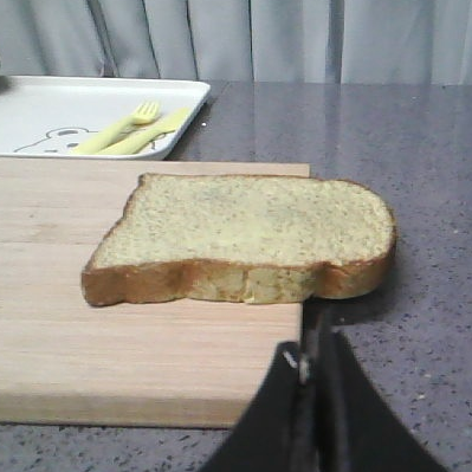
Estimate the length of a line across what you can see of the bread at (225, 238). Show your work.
True span ≈ 13.9 cm
Edges: (102, 240), (396, 236)
Span in pixels = √((396 - 102)² + (240 - 236)²) = 294 px
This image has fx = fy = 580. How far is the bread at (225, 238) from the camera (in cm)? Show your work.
Distance from the camera = focal length × true span / span in pixels = 580 × 13.9 / 294 = 27.4 cm
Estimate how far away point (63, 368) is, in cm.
21.7
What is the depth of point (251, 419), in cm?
8.3
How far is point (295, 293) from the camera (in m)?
0.256
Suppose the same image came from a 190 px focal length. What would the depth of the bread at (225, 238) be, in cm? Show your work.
Distance from the camera = focal length × true span / span in pixels = 190 × 13.9 / 294 = 9.0 cm
